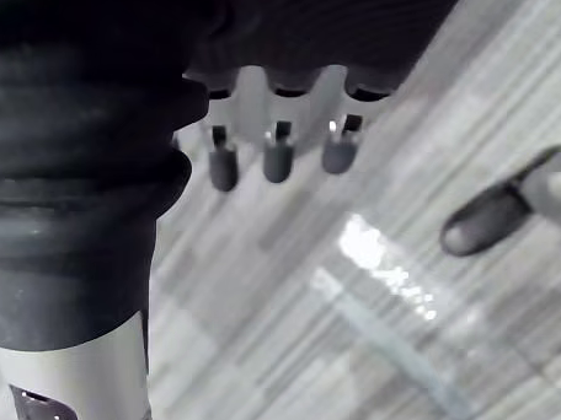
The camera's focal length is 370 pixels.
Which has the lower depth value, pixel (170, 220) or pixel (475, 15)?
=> pixel (475, 15)
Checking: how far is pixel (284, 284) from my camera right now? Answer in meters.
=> 0.644
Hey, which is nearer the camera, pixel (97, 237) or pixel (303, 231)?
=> pixel (97, 237)
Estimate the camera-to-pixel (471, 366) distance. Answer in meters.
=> 0.546
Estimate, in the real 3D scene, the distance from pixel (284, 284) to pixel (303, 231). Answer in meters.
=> 0.099
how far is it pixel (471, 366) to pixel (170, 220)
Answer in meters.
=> 0.566
